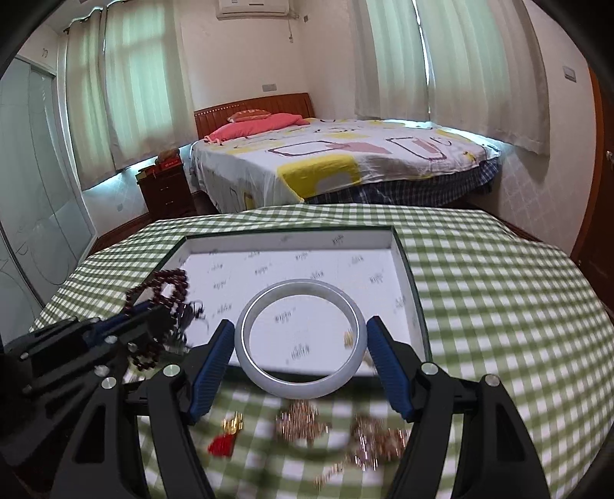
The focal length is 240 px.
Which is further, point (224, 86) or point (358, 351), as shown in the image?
point (224, 86)

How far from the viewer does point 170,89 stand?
5.117ft

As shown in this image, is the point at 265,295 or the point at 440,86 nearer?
the point at 265,295

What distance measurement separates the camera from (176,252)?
1.123ft

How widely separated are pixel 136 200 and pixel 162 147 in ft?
2.025

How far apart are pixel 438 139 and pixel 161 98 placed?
238.3cm

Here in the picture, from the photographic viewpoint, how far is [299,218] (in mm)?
460

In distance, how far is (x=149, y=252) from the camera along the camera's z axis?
0.414m

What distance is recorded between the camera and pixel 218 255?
0.360 meters

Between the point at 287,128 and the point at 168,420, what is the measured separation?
2.195 meters

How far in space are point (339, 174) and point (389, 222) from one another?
204mm

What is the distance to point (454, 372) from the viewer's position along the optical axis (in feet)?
0.519

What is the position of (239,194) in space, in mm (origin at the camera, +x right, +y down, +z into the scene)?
(-207, -242, 779)

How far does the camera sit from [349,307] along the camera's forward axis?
0.123 meters

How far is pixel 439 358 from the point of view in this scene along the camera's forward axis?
6.86 inches

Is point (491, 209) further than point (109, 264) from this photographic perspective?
Yes

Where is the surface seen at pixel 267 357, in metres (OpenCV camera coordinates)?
(-0.029, 0.087, 0.205)
